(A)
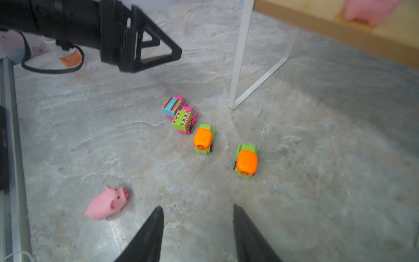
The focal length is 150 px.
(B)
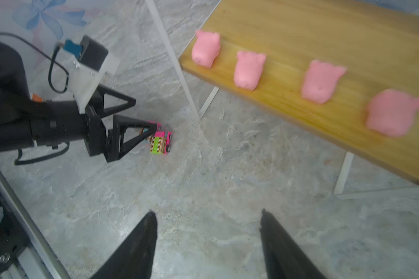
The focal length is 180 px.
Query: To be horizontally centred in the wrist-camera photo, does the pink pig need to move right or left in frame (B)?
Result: left
